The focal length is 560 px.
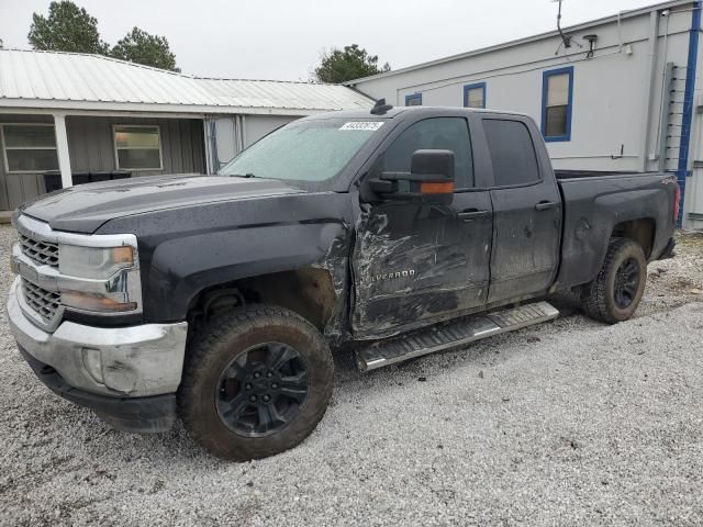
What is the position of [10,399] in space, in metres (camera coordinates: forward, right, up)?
(3.68, -2.26, -0.90)

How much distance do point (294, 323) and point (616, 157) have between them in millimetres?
10789

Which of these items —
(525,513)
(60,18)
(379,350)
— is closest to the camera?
(525,513)

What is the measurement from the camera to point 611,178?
4.82 meters

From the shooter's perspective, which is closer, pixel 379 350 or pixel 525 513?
pixel 525 513

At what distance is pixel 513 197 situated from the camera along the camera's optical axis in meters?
4.04

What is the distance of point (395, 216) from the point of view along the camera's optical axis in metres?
3.33

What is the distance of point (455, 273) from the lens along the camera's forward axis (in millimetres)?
3705

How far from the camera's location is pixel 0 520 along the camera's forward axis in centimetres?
246

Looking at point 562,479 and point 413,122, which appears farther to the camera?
point 413,122

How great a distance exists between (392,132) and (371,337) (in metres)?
1.30

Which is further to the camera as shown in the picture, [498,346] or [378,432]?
[498,346]

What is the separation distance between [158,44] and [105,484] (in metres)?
44.4

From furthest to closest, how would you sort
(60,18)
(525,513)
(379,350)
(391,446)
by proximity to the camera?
(60,18), (379,350), (391,446), (525,513)

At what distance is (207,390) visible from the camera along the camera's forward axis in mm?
2723

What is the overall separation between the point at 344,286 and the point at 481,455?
3.84 feet

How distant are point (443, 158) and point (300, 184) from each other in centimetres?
89

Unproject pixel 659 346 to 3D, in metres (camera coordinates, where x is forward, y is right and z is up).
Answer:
(4.51, 2.50, -0.67)

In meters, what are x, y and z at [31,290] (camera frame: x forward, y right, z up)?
(2.96, -1.70, -0.14)

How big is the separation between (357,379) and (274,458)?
1179 mm

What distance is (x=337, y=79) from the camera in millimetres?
39906

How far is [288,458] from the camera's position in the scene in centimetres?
295

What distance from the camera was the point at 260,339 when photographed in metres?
2.84
